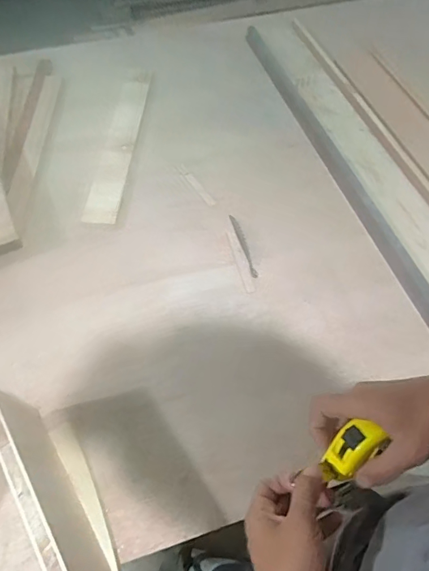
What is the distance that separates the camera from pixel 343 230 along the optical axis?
77.8 cm

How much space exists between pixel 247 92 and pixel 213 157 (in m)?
0.299

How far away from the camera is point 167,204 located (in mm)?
802

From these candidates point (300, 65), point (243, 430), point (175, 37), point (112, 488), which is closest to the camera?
point (112, 488)

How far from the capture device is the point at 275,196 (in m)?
0.846

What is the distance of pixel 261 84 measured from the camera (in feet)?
3.616

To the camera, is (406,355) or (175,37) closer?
(406,355)

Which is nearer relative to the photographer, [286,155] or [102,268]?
[102,268]

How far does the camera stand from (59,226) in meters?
0.771

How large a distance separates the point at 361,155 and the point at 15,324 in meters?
0.801

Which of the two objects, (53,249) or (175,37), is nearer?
(53,249)

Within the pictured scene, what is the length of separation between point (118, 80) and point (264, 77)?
42.4cm

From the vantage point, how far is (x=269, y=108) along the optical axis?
103.3 cm

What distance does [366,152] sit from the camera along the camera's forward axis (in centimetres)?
87.3

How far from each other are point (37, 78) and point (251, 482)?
3.797 ft

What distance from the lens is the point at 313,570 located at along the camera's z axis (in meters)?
0.276

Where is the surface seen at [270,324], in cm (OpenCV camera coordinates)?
(9.7, 6.7, 66.2)

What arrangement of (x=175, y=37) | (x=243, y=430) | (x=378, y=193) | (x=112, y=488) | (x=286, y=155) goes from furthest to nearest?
(x=175, y=37), (x=286, y=155), (x=378, y=193), (x=243, y=430), (x=112, y=488)

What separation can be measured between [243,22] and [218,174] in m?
0.715

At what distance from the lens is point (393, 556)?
0.304 metres

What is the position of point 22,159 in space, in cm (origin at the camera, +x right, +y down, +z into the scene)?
(-43.1, -28.2, 85.5)

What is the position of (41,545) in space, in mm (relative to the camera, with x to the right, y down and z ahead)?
(-165, 248, 362)

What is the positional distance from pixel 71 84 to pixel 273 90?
572 millimetres
